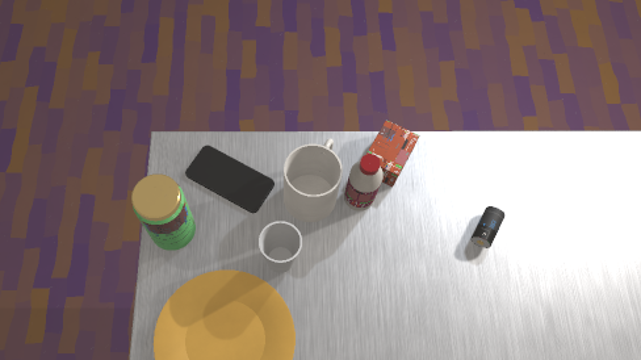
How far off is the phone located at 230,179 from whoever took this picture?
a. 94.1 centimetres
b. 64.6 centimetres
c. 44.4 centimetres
a

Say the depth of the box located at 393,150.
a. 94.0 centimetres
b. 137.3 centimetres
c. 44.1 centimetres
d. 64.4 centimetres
a

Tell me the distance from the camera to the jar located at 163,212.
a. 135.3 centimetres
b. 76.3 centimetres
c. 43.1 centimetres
b

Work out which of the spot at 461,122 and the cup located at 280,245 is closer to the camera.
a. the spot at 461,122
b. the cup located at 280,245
b

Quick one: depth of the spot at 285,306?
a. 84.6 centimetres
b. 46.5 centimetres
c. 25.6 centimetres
a

